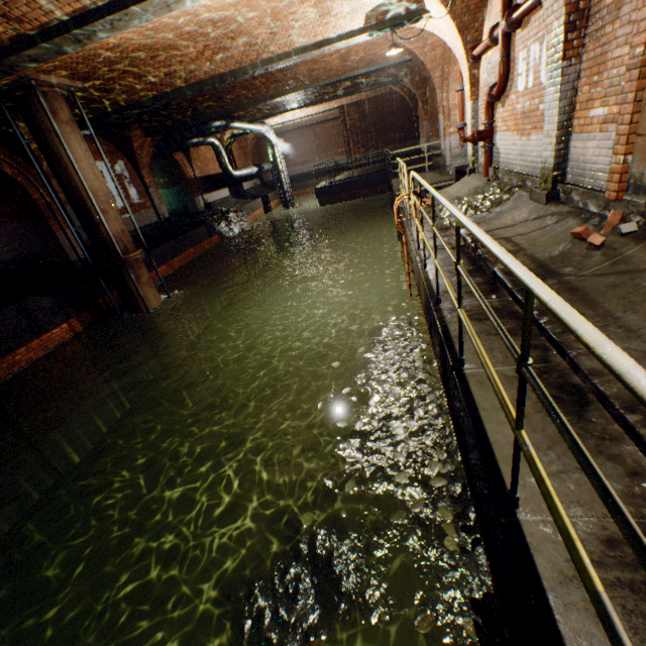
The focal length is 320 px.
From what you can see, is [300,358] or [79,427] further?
[300,358]

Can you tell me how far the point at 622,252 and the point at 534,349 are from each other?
5.37ft

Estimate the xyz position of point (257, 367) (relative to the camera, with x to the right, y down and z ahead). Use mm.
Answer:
(-2726, 1881, 13523)

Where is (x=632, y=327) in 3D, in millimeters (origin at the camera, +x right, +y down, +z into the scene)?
(2441, 36, 2549)

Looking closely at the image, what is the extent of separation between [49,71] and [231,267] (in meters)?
12.3

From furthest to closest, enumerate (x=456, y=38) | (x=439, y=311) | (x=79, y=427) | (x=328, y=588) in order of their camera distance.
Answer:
(x=79, y=427)
(x=456, y=38)
(x=328, y=588)
(x=439, y=311)

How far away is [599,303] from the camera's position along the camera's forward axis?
293cm

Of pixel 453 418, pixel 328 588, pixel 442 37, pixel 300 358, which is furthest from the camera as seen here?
pixel 300 358

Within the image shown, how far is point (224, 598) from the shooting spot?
21.1ft

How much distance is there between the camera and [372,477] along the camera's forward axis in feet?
24.9

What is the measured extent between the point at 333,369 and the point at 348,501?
5408 millimetres

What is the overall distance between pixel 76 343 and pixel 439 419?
1017 cm

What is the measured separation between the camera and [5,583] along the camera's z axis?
6887 mm

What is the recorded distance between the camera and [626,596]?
134 centimetres

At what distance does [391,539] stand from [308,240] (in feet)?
91.6

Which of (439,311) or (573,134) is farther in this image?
(573,134)

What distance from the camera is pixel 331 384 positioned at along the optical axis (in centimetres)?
1149

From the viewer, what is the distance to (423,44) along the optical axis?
36.7 feet

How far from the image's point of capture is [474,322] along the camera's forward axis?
3.38 meters

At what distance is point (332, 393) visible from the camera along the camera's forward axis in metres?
11.0

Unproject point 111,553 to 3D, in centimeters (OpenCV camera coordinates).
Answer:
(-488, 532, 746)

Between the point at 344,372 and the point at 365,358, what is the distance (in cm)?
97

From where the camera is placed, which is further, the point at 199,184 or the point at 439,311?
the point at 199,184
